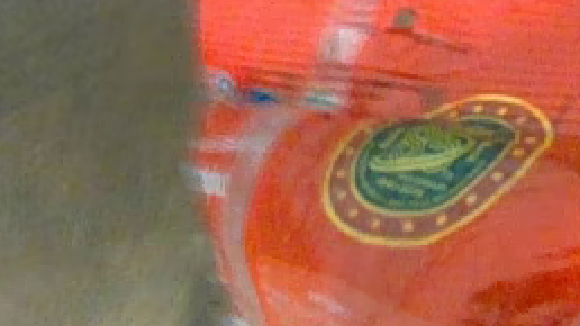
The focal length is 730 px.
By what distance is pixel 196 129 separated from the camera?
18.3 cm

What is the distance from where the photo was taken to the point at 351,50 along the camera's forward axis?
0.17 metres

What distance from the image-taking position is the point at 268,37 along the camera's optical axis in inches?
6.96

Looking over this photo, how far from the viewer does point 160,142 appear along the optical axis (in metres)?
0.19

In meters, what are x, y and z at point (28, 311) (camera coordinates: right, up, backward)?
(-0.068, -0.040, -0.200)

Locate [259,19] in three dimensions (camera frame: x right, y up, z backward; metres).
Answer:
(-0.007, 0.034, -0.178)

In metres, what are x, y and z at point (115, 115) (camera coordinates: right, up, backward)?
(-0.043, 0.011, -0.190)

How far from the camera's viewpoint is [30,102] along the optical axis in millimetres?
198

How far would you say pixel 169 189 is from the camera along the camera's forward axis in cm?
18.6

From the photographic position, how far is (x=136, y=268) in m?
0.19

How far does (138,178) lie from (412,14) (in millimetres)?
79

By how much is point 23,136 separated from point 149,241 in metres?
0.04

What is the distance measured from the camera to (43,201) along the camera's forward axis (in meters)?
0.20

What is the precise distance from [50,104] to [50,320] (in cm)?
5.6

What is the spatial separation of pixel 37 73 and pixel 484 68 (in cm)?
11.3

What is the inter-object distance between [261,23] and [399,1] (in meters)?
0.03

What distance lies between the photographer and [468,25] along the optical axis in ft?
0.53

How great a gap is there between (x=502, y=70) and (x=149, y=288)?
10.2cm
